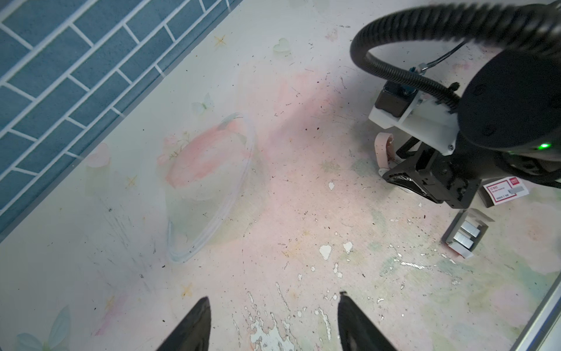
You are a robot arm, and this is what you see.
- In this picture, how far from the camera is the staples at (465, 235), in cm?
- 29.0 cm
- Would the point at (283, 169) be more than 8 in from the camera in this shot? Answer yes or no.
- yes
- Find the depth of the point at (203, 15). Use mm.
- 438 mm
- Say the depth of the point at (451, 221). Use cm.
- 29.7 cm
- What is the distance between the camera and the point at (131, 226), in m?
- 0.358 m
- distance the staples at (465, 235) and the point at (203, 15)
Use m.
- 0.630 m
